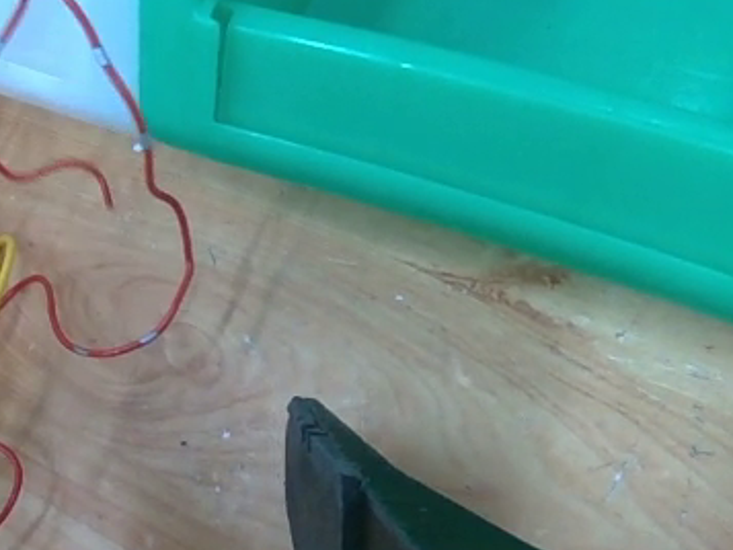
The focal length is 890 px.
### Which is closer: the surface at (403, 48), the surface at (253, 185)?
surface at (403, 48)

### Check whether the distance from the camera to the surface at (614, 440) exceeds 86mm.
yes

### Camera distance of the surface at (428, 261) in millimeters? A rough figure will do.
179

